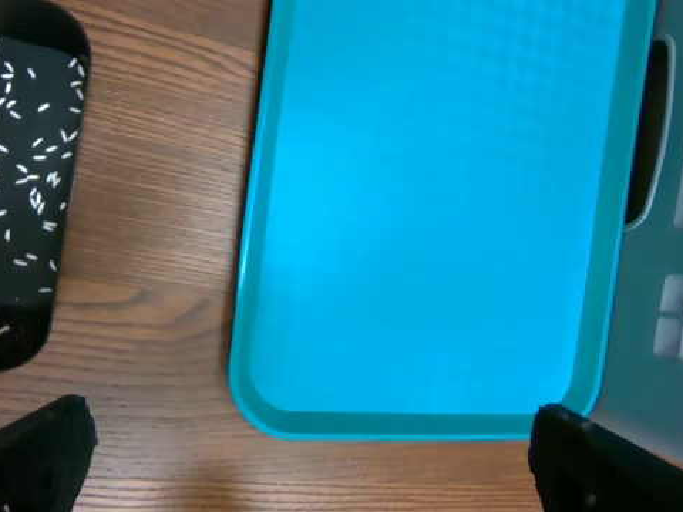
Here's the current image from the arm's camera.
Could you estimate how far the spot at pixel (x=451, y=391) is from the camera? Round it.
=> Around 36 centimetres.
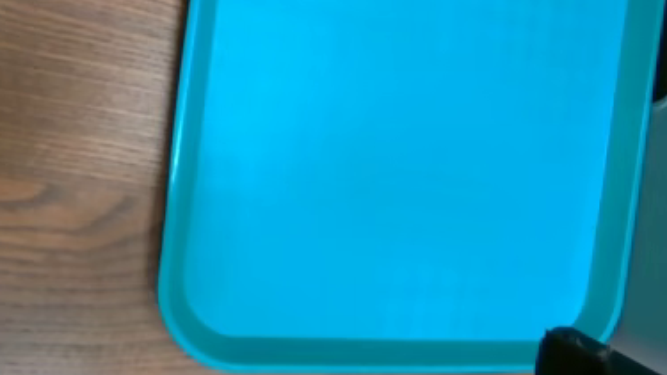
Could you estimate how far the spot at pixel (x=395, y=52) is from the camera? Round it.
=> Around 34 centimetres.
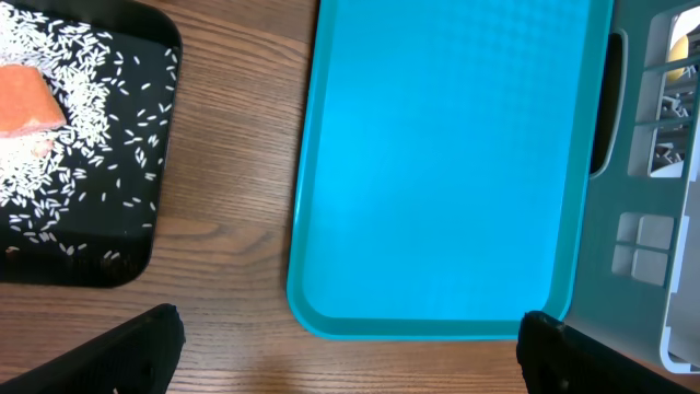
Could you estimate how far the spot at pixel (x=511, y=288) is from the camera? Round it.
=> Around 37 centimetres.
